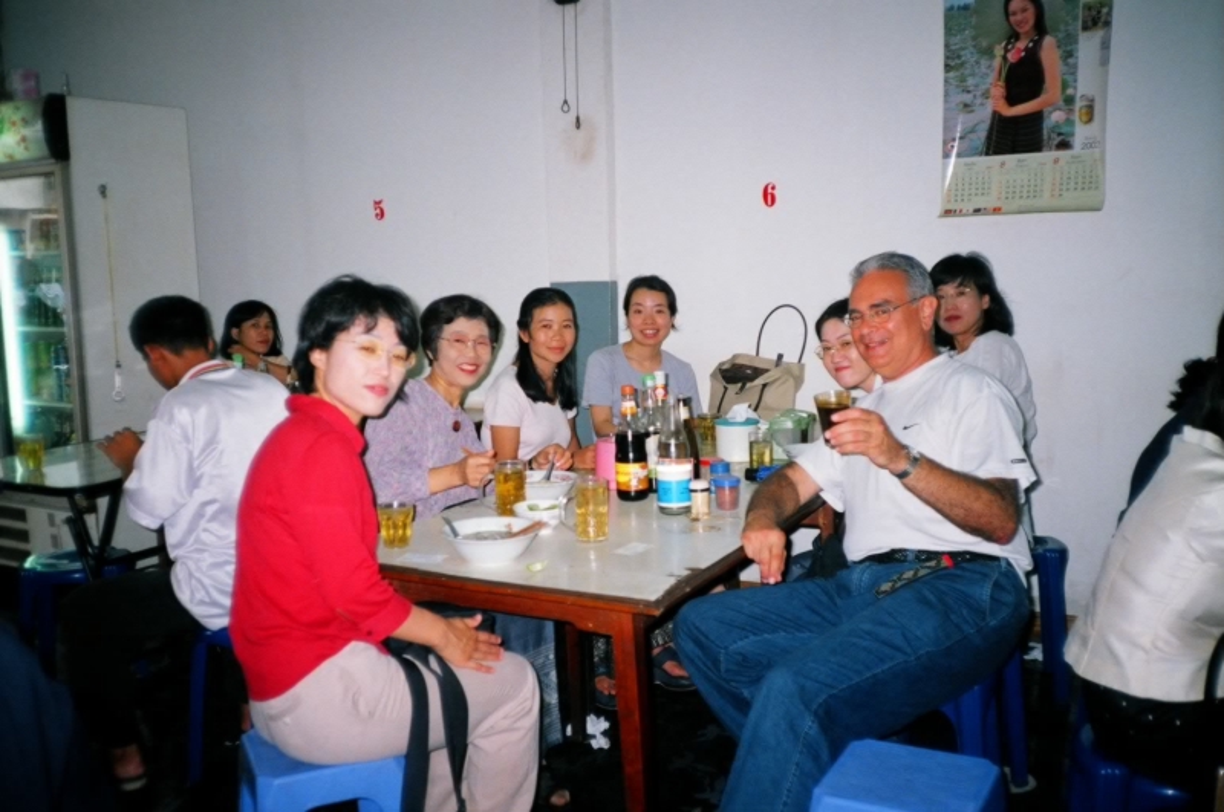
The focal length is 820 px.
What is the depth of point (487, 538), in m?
1.935
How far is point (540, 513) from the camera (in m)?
2.305
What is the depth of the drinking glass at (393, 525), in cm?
215.0
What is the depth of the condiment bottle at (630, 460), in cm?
252.7
